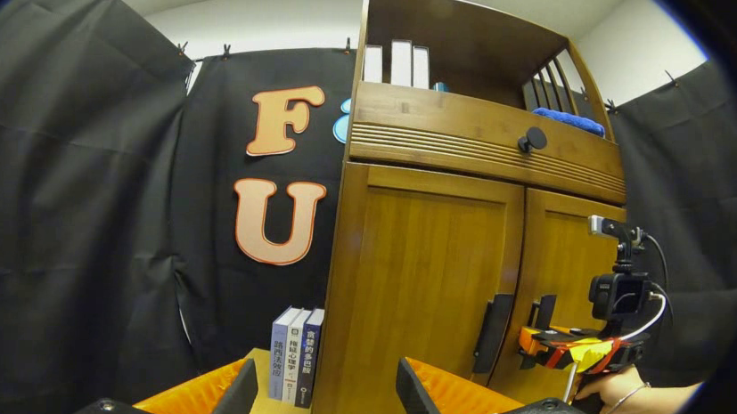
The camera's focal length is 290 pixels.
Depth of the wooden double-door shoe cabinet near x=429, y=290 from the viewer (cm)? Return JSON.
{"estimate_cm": 36.2}
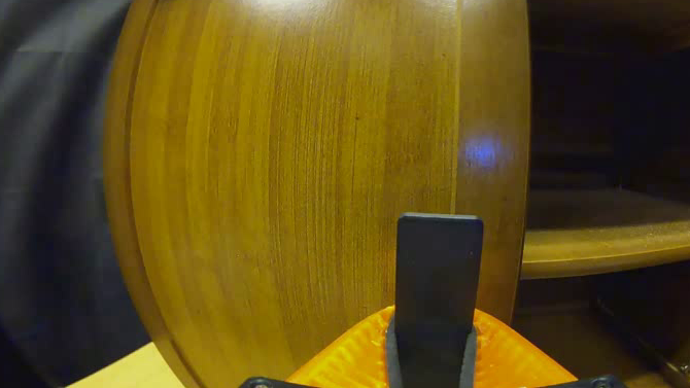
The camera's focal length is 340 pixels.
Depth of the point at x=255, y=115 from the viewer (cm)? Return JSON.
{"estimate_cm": 15.9}
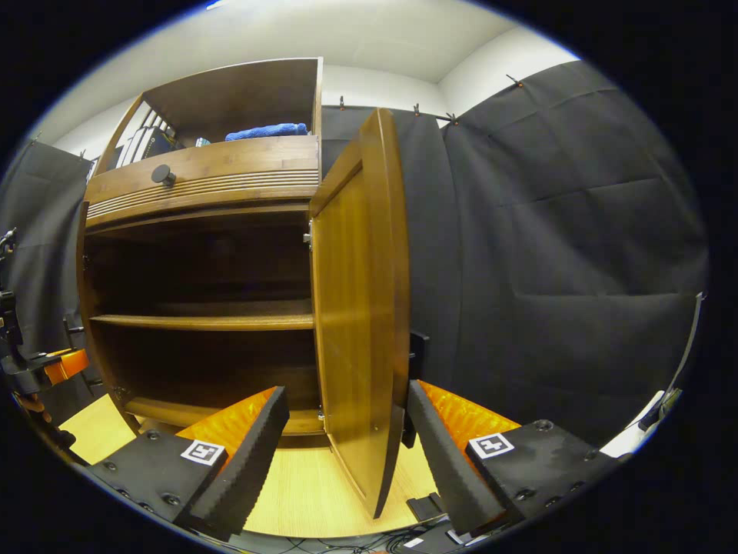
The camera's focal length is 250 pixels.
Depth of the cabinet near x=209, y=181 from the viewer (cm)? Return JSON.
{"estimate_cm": 34.6}
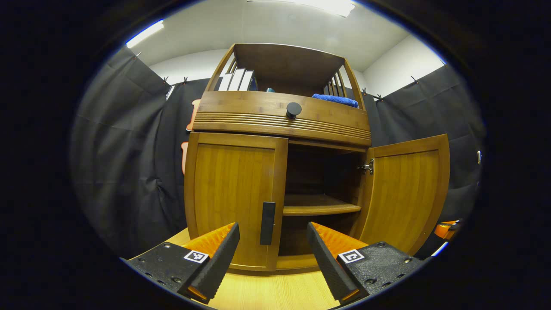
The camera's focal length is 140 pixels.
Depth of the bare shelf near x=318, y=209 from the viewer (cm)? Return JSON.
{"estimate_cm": 36.5}
